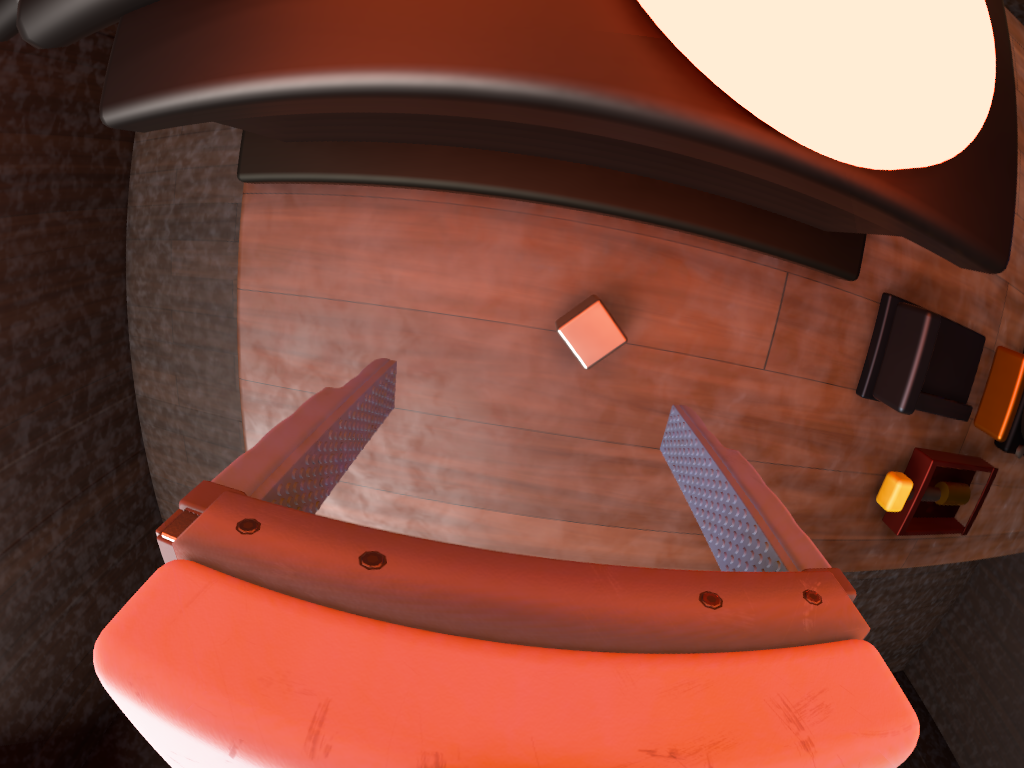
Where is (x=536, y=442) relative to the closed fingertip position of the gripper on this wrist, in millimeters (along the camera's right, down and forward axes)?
(17, 53, 279)

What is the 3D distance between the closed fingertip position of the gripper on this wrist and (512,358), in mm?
253

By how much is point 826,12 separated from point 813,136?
0.209ft

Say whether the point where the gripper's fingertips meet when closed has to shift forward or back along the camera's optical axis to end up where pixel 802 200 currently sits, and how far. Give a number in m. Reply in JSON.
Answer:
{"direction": "forward", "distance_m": 0.061}

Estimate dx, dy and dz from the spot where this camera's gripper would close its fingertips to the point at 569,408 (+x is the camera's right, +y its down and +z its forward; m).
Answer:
(0.051, 0.015, 0.264)

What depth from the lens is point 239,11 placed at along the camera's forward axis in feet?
0.508

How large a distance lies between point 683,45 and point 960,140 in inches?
6.33

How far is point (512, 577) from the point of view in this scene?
7.0cm

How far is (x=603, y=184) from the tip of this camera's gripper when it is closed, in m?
0.250

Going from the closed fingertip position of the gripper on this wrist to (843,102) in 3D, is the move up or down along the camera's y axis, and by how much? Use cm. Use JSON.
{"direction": "up", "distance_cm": 13.3}

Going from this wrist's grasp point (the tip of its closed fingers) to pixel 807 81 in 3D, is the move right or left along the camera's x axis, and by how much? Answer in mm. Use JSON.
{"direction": "right", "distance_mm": 115}

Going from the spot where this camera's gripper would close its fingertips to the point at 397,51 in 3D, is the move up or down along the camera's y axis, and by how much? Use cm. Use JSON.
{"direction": "up", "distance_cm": 16.3}

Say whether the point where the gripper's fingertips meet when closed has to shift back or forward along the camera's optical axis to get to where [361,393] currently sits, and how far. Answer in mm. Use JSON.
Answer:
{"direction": "back", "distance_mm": 47}

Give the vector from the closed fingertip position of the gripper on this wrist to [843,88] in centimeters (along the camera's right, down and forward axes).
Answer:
(13.5, -13.9, -7.7)

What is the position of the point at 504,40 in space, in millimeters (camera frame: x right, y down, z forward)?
(-3, -153, 163)

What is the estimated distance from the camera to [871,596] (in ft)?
5.312

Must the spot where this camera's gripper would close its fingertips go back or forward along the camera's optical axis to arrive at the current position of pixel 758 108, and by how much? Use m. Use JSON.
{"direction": "back", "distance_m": 0.051}

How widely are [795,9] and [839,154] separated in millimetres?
72

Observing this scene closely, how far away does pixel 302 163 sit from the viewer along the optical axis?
36.6cm

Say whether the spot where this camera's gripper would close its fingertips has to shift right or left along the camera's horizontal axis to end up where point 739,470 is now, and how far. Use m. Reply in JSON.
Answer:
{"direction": "right", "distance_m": 0.070}
